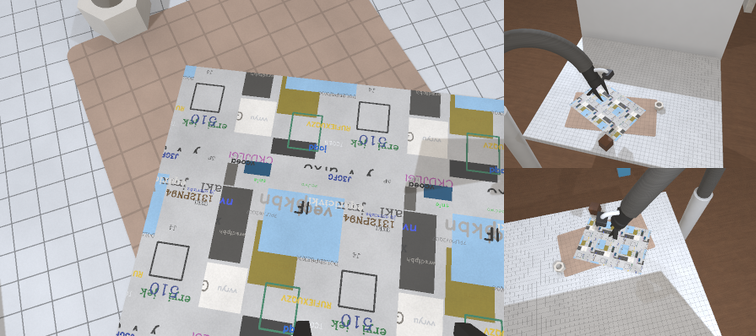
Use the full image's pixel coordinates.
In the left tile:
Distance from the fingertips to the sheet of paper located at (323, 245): ninety-six millimetres.
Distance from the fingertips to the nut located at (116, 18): two hundred thirty-five millimetres.
